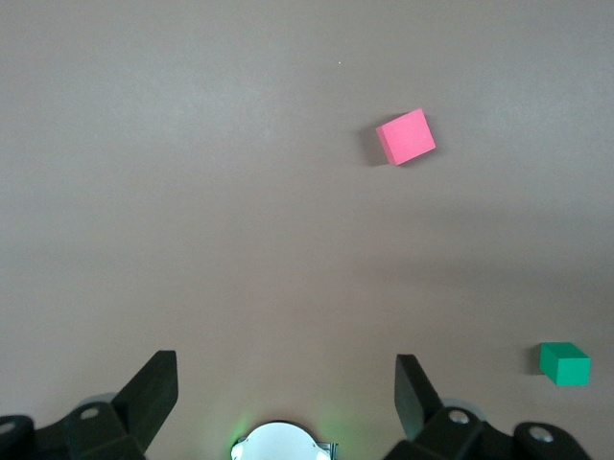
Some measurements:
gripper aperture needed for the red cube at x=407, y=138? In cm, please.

Looks like 6.7 cm.

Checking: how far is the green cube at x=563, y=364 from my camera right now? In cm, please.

58.8 cm or so.

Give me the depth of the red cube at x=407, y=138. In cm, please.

About 51.5 cm from the camera.

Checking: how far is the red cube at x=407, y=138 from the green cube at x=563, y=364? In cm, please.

I'd say 44.1 cm.

